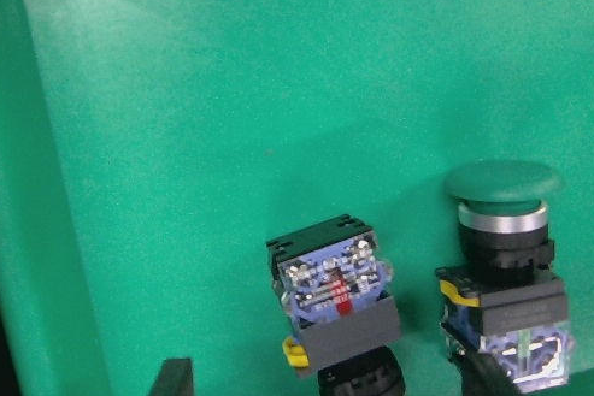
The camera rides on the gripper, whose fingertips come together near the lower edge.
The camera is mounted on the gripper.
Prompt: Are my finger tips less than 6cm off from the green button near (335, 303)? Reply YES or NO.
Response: YES.

